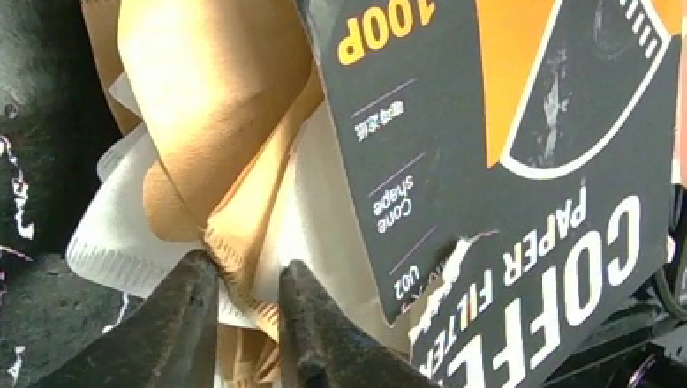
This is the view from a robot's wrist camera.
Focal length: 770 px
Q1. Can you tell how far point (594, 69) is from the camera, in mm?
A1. 192 mm

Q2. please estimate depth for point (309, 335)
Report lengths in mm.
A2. 102 mm

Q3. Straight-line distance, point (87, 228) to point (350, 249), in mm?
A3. 51 mm

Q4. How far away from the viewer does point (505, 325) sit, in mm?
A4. 195 mm

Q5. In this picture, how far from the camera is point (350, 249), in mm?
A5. 145 mm

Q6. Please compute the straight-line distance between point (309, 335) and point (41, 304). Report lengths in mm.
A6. 84 mm

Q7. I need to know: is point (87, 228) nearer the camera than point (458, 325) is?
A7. yes

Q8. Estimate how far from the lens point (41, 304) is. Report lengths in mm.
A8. 160 mm

